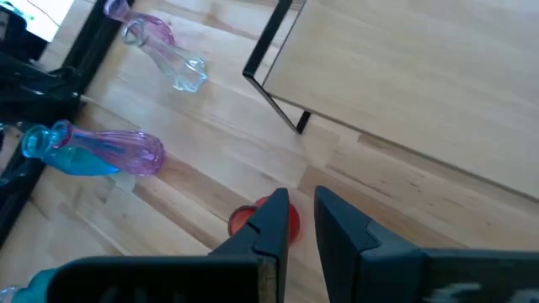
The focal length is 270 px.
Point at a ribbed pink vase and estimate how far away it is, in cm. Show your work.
Position in the image: (130, 150)
Edge pixels: (60, 137), (163, 158)
Apparent size = sqrt((163 - 60)^2 + (158 - 137)^2) = 105 px
Real size ≈ 14.3 cm
Distance from the camera = focal length * real size / apparent size = 270 * 14.3 / 105 = 36.8 cm
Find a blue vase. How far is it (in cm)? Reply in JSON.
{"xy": [72, 159], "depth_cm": 38.5}
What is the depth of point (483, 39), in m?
0.196
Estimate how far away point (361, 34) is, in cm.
22.5
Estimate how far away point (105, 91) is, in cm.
52.5
